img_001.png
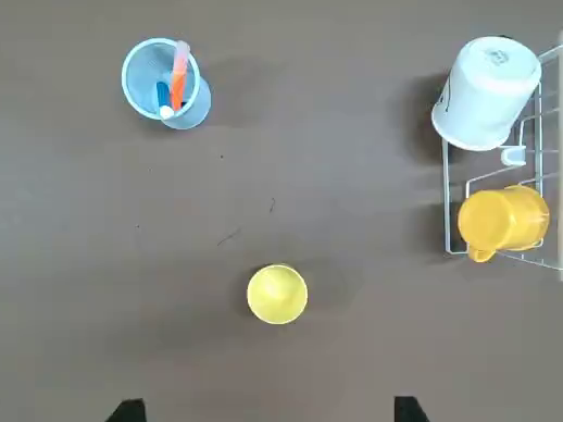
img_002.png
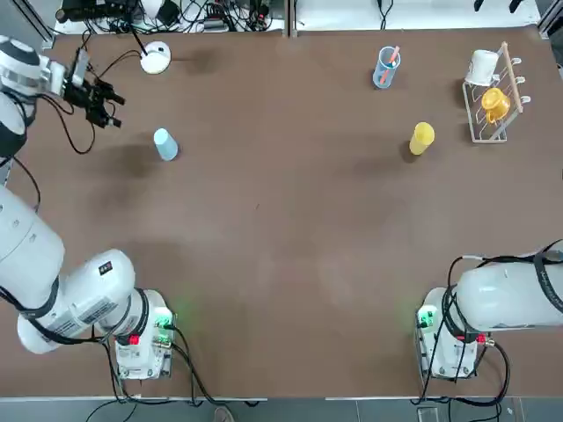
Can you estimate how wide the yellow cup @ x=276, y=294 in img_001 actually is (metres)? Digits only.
0.084

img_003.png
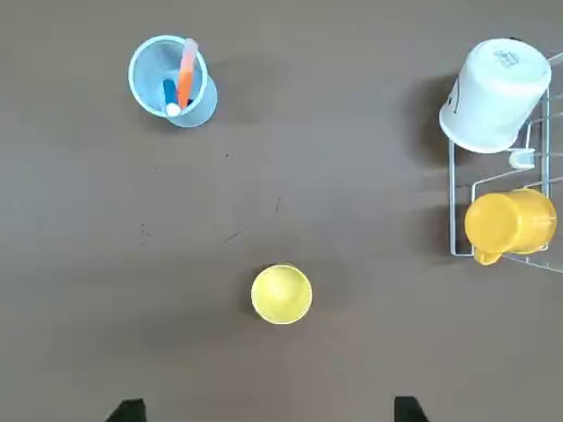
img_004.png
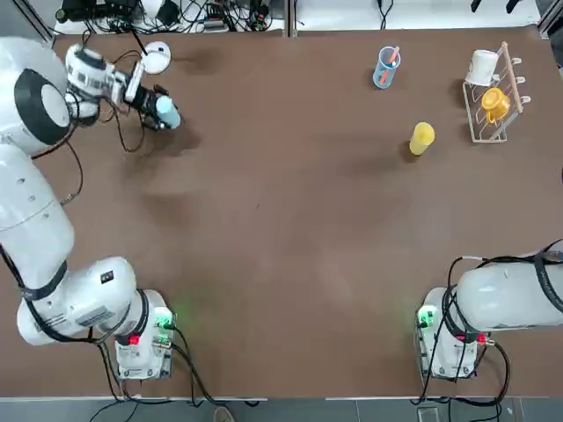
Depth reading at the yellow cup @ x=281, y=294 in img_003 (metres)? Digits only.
0.593

